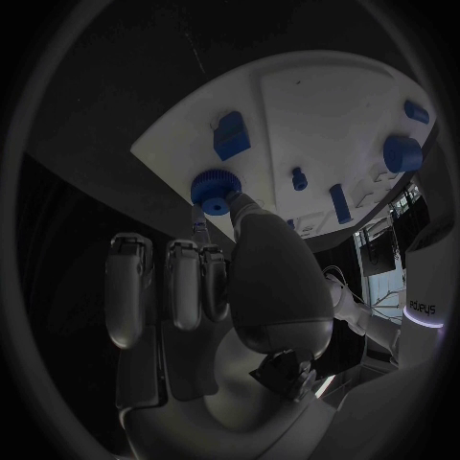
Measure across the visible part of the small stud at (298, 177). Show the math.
Physical span ≈ 1.8 cm
Edges: (298, 167), (300, 190)
Apparent span = √((300 - 298)² + (190 - 167)²) = 23 px
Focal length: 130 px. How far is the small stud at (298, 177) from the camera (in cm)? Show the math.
Depth = focal length × physical span / apparent span = 130 × 1.8 / 23 = 10.2 cm
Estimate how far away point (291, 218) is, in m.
0.228
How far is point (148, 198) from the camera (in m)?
0.163
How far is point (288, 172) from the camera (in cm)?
11.0
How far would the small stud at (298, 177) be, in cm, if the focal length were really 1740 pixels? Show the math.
Depth = focal length × physical span / apparent span = 1740 × 1.8 / 23 = 136.2 cm
